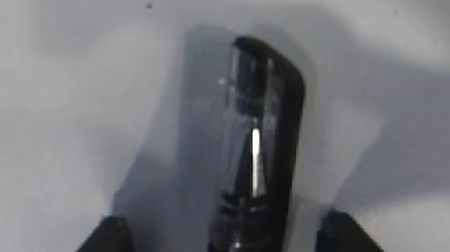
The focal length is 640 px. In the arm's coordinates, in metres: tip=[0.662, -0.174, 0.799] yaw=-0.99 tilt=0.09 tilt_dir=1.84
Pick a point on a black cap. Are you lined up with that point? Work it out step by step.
Black cap: pixel (251, 164)
Where the gripper would land: (221, 234)
Gap right in the image ≈ 0.006 m
Gap up in the image ≈ 0.018 m
Image right, in the arm's axes = (cos(yaw), sin(yaw)) = (cos(-0.99), sin(-0.99)) = (0.549, -0.836)
Image up, in the arm's axes = (-sin(yaw), cos(yaw)) = (0.836, 0.549)
Move = gap right * image right + gap up * image up = 0.006 * (0.549, -0.836) + 0.018 * (0.836, 0.549) = (0.018, 0.005) m
Target = tip + move = (0.662, -0.174) + (0.018, 0.005) = (0.680, -0.169) m
Distance to move = sqrt(0.018^2 + 0.005^2) = 0.019 m
Lined up (within 0.02 m)? 0.019 < 0.02, so yes
